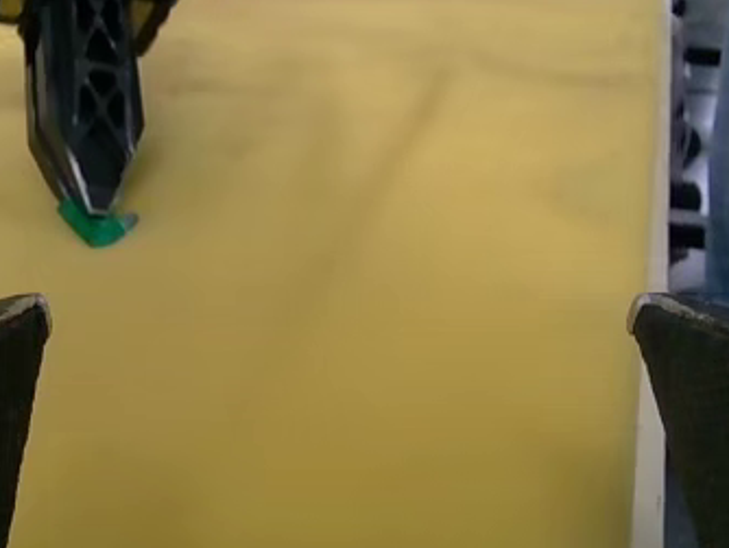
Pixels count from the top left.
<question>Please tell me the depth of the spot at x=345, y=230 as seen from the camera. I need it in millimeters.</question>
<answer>225 mm</answer>
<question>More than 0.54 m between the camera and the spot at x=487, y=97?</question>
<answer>no</answer>
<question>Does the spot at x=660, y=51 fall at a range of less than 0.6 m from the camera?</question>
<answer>yes</answer>
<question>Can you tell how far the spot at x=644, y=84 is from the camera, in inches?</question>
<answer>12.1 in</answer>
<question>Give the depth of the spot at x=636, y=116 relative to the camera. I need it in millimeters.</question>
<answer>286 mm</answer>
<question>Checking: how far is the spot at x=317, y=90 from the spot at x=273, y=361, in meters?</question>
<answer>0.148 m</answer>
